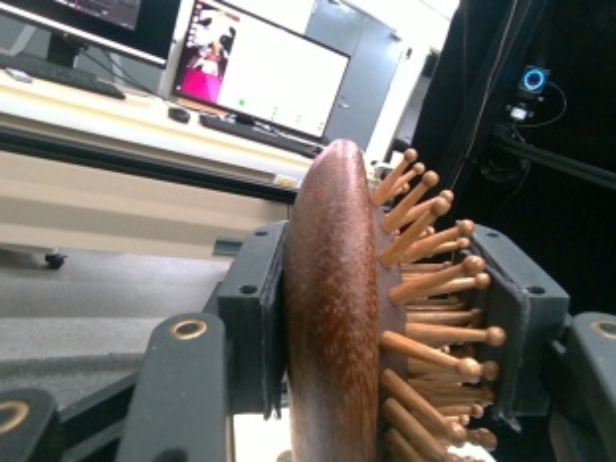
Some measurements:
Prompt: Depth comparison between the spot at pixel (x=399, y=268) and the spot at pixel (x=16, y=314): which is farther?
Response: the spot at pixel (x=16, y=314)

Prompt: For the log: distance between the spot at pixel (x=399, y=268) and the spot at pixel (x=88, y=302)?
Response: around 1.72 m

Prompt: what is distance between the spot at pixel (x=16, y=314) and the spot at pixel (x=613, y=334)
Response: around 1.69 m

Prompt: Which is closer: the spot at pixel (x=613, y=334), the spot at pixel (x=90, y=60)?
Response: the spot at pixel (x=613, y=334)

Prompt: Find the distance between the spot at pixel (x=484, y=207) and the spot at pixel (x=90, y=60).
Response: around 1.47 m

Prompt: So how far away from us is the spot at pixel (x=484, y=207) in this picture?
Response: around 1.43 m

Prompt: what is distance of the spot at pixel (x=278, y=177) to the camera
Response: around 1.39 m

